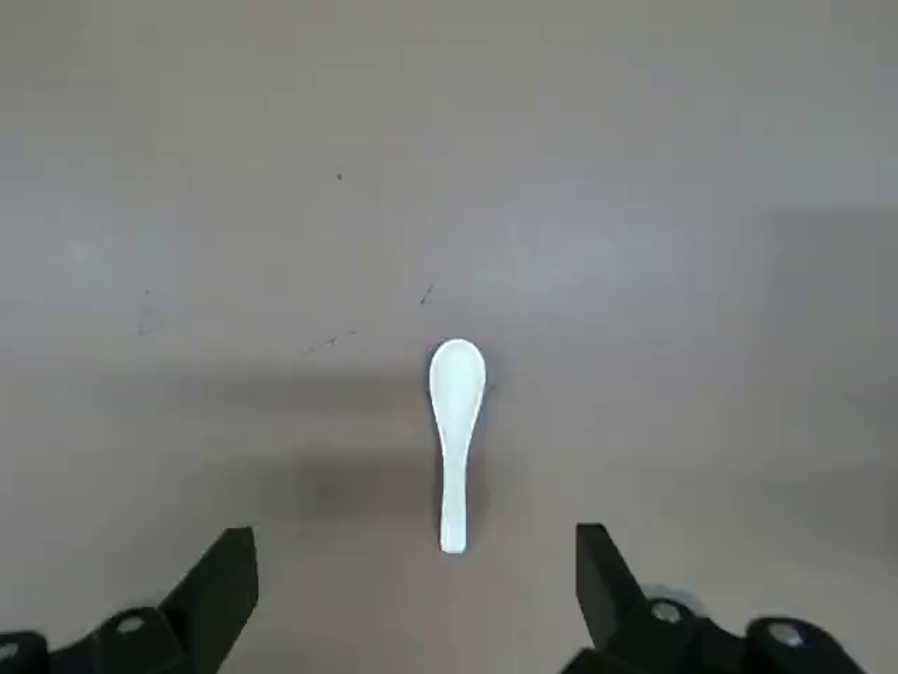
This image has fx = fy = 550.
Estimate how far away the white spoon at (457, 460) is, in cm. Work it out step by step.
Physical span ≈ 13.6 cm
Endpoints: (457, 340), (457, 552)
Span in the image = 552 − 340 = 212 px
Distance = focal length × physical span / span in the image = 550 × 13.6 / 212 = 35.3 cm
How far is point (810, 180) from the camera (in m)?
0.349
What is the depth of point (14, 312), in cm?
36.0
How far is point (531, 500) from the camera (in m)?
0.361
